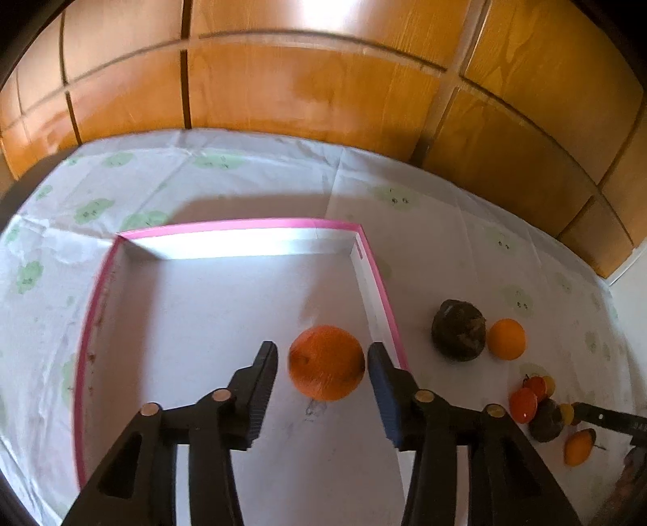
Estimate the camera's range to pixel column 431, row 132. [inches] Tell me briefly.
The z-distance from the camera to pixel column 431, row 132 is 11.1 in.
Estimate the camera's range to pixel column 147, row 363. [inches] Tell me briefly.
The z-distance from the camera to pixel column 147, row 363 is 4.7 in.
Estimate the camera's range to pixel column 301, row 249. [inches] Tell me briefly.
The z-distance from the camera to pixel column 301, row 249 is 7.1 in.
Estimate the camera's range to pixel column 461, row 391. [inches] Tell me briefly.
The z-distance from the camera to pixel column 461, row 391 is 5.8 in.
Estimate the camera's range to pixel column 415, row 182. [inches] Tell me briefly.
The z-distance from the camera to pixel column 415, row 182 is 11.3 in.
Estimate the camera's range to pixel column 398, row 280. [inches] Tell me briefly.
The z-distance from the camera to pixel column 398, row 280 is 7.6 in.
